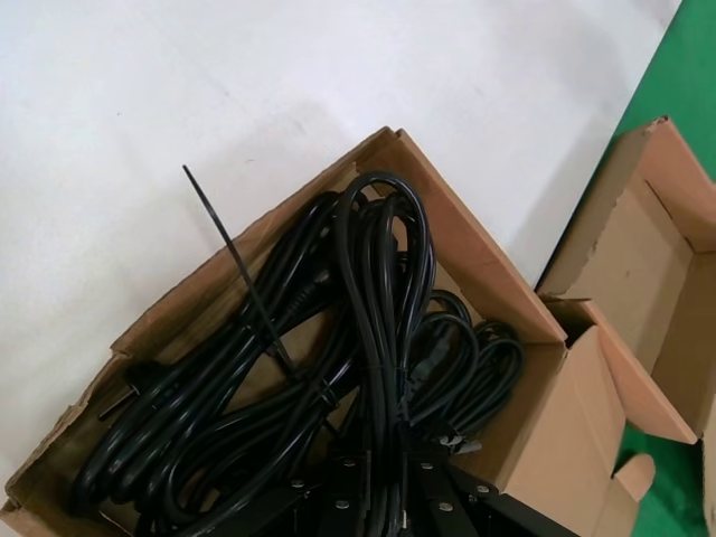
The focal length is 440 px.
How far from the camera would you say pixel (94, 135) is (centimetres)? About 22.0 cm
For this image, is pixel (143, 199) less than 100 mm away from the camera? No
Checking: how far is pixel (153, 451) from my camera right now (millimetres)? About 184 mm
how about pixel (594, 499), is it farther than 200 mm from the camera Yes
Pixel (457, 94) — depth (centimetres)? About 35.0 cm
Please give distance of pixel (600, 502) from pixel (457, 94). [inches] About 14.2 in
